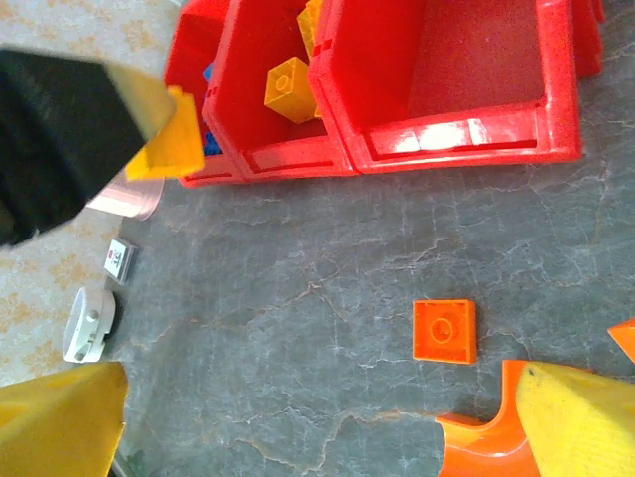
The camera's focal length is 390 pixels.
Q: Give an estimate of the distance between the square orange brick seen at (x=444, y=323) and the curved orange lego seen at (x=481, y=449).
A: 6.1 centimetres
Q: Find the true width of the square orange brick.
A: 3.3 centimetres
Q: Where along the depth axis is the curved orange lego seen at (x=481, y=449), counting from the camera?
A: 18.1 centimetres
